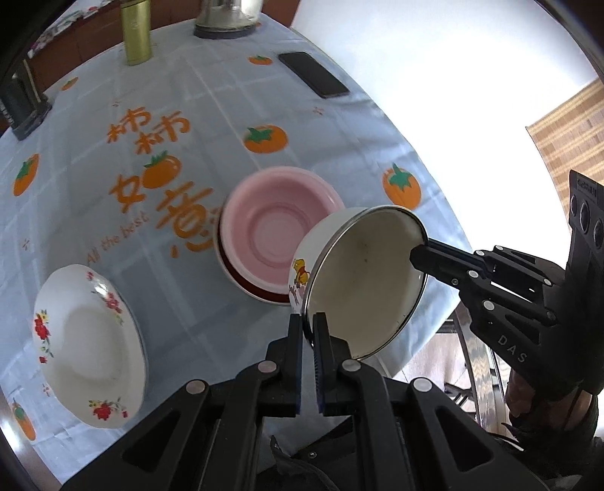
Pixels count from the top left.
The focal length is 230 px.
> Give the depth of the point at (193,129) relative to the camera. Tell me briefly.
26.0 centimeters, roughly.
> Locate a white enamel bowl with one point.
(362,279)
> depth check: the point at (240,331) beyond the point at (366,116)? Write 1 for yes and 0 for no.
0
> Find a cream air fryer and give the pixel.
I can't spot any cream air fryer.
